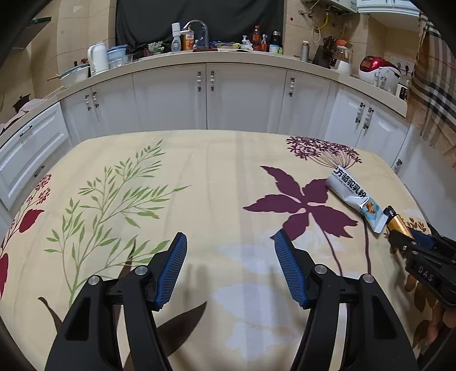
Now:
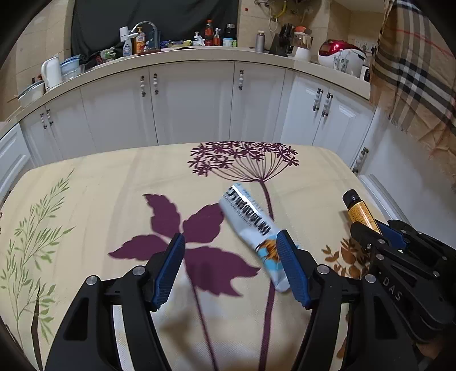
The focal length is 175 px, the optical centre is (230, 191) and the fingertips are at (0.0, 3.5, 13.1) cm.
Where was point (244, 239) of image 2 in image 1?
[348, 202]
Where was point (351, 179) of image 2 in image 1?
[395, 178]
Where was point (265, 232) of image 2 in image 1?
[363, 196]
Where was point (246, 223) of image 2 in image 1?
[350, 191]
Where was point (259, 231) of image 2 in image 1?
[359, 196]
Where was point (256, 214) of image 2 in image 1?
[356, 185]
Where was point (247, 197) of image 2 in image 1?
[348, 173]
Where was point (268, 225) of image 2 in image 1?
[365, 191]
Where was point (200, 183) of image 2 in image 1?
[303, 164]
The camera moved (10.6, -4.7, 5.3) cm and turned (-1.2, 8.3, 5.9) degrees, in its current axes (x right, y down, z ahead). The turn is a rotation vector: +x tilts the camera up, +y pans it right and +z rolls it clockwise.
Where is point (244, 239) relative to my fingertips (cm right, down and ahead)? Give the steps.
Same point in image 1: (348, 202)
Lens distortion: too large to triangulate
Estimated depth ≈ 14.9 cm
Right of the camera = (x − centre x) × depth ÷ focal length = (244 − 230) × 14.9 ÷ 175 = 1.2 cm
Down from the camera = (y − centre y) × depth ÷ focal length = (239 − 191) × 14.9 ÷ 175 = 4.1 cm
From the fingertips = (right, down, depth) − fingertips = (1.2, 4.1, 14.9) − (0.0, 3.5, 13.1) = (1.2, 0.6, 1.8) cm
Between the fingers? no
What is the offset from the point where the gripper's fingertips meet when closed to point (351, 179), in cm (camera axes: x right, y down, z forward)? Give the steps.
Same point in image 1: (395, 178)
Lens distortion: too large to triangulate
Estimated depth ≈ 23.1 cm
Right of the camera ≈ 19.3 cm
Down from the camera ≈ -1.9 cm
From the fingertips = (right, down, depth) − fingertips = (19.3, -1.9, 23.1) − (0.0, 3.5, 13.1) = (19.3, -5.4, 10.0) cm
Between the fingers? no
